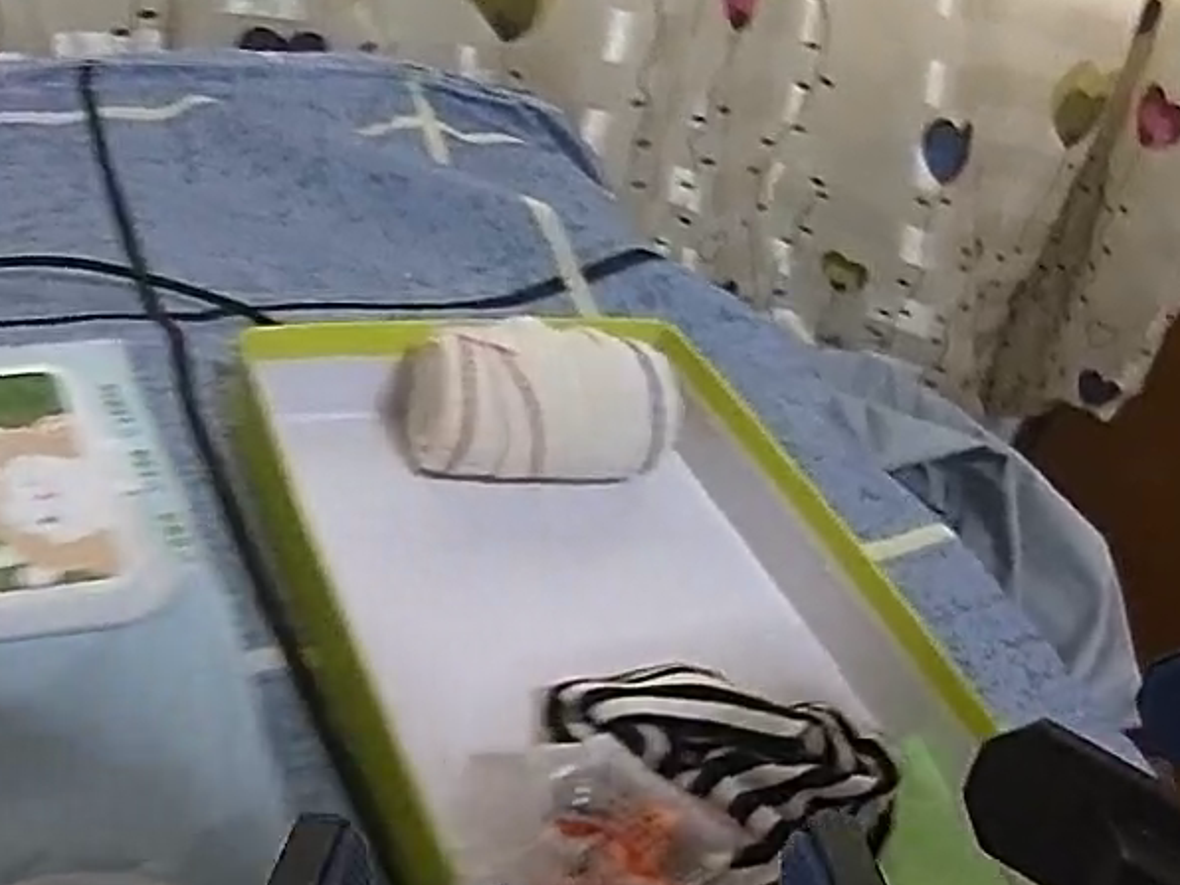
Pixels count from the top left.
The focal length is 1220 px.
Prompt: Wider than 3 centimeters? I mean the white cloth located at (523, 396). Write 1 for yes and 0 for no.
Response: 1

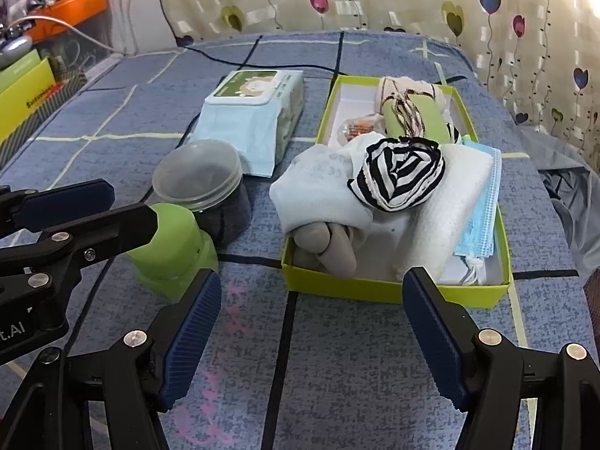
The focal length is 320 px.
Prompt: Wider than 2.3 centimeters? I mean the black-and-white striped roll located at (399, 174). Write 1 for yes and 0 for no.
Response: 1

